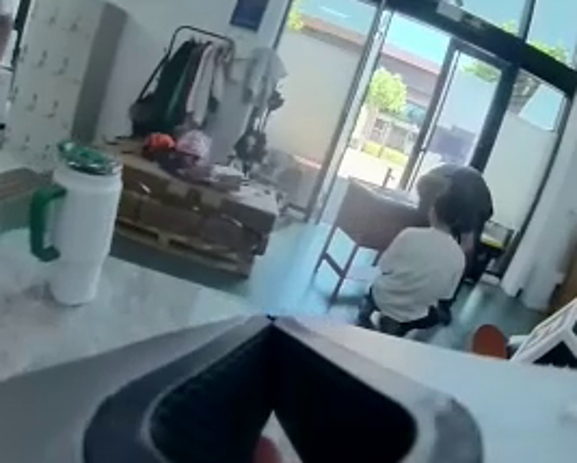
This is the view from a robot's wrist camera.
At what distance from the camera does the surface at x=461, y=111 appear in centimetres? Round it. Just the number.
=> 313
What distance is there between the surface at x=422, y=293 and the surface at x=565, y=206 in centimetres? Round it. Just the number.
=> 277
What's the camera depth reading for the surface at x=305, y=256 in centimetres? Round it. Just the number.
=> 276
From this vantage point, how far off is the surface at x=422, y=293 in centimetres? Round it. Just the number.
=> 175
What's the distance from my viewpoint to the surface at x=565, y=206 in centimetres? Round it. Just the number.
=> 311
